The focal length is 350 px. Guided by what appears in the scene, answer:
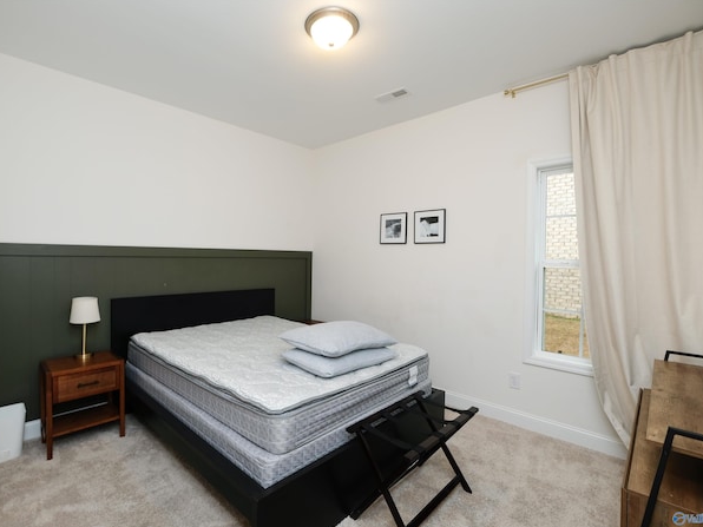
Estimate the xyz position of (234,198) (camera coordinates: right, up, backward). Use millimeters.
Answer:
(-1236, 682, -3702)

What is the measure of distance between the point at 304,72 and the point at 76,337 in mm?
2668

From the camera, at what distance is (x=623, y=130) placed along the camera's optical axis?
2.34 metres

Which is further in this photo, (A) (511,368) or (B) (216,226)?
(B) (216,226)

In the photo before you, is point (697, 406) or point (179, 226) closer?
point (697, 406)

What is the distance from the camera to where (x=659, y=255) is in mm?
2230

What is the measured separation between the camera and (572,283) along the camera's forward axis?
2.73 metres

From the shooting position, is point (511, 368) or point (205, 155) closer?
point (511, 368)

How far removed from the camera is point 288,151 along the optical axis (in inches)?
166

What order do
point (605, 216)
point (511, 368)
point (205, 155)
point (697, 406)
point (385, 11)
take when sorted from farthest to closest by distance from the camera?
point (205, 155)
point (511, 368)
point (605, 216)
point (385, 11)
point (697, 406)

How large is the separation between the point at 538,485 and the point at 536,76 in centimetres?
276

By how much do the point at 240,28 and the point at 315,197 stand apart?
2460mm

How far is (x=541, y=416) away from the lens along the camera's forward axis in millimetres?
2759

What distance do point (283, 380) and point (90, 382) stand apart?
5.03 feet

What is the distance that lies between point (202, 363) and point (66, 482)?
0.98 metres

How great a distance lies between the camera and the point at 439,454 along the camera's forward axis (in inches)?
94.6

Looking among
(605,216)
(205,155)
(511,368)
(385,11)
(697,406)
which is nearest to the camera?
(697,406)

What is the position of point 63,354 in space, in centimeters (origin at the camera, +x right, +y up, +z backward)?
(-218, -69, -263)

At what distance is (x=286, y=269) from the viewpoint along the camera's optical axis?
13.8 feet

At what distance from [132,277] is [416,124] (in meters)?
2.94

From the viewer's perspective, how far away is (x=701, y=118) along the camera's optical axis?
6.88ft

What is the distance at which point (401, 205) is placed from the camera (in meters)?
3.60

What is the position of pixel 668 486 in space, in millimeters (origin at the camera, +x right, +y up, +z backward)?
(1066, -751, -1221)
